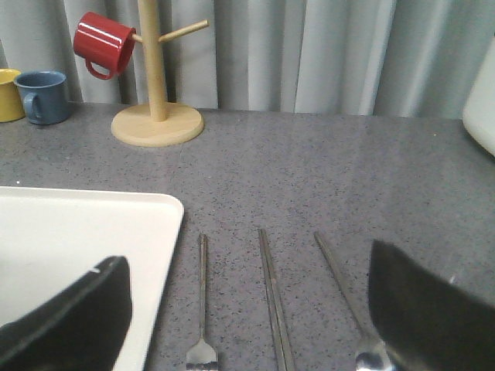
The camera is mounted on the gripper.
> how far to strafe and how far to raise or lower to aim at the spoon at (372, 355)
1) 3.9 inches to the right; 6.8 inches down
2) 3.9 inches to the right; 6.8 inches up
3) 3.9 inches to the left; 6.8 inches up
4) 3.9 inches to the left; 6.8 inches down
1) 3.9 inches to the right; 6.8 inches down
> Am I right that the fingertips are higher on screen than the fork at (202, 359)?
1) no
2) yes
2) yes
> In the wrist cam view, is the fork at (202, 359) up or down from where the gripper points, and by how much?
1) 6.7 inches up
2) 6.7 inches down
2) 6.7 inches down
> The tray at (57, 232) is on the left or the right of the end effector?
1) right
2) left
2) left
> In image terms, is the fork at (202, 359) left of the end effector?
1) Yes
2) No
1) Yes
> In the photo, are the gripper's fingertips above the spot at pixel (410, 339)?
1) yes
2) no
1) yes
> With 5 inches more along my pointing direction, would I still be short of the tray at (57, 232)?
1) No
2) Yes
2) Yes
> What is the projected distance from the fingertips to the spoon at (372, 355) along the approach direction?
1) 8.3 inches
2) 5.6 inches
2) 5.6 inches
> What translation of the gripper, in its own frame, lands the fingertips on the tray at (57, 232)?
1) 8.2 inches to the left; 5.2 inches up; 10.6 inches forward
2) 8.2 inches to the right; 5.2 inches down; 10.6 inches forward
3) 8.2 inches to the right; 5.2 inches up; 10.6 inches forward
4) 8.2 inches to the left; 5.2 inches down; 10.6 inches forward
4) 8.2 inches to the left; 5.2 inches down; 10.6 inches forward
